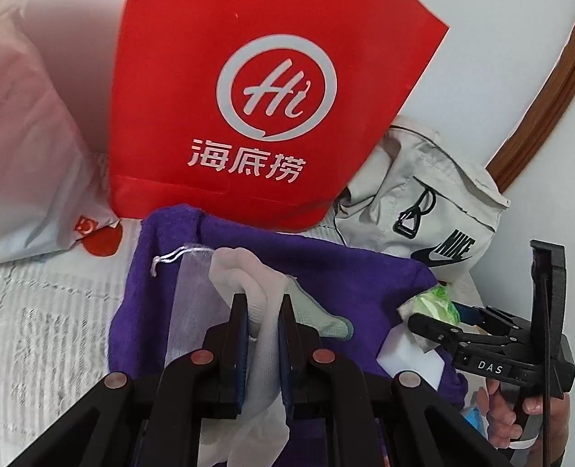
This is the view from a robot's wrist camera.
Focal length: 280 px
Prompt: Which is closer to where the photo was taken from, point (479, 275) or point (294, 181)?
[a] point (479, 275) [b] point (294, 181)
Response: [b]

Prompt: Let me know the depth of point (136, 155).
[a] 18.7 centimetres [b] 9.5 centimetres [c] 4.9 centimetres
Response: [a]

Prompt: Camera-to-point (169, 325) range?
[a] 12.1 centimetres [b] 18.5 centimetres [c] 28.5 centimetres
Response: [b]

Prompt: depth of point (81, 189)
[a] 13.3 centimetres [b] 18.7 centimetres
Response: [b]

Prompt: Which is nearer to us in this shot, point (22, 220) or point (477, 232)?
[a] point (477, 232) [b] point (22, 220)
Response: [b]

